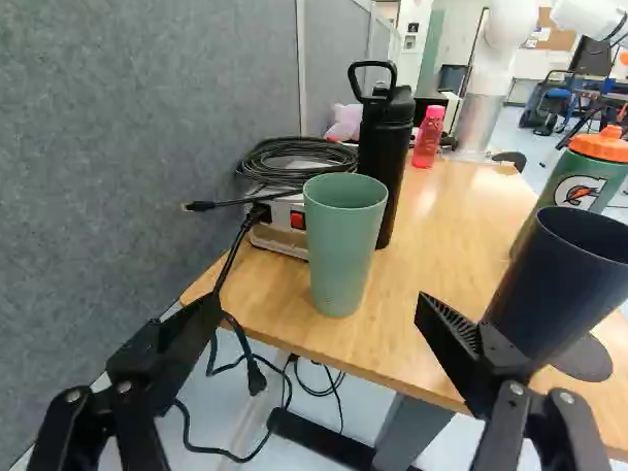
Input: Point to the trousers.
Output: I'd need a view that shows the trousers, and this one doesn't.
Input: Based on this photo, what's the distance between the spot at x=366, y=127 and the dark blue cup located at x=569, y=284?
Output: The dark blue cup located at x=569, y=284 lies at a distance from the spot at x=366, y=127 of about 274 mm.
